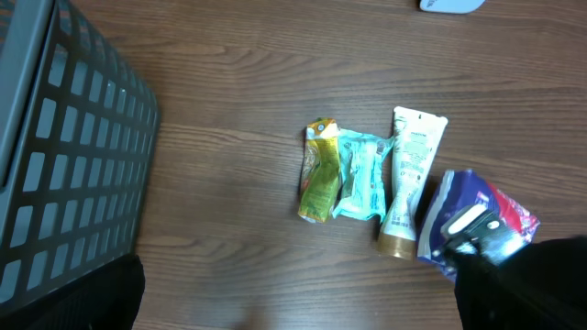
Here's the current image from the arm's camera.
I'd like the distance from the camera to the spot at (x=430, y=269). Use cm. 43.6 cm
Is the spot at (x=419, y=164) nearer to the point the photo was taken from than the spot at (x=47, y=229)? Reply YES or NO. NO
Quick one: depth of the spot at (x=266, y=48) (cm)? 44.4 cm
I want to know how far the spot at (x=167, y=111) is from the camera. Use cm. 43.5 cm
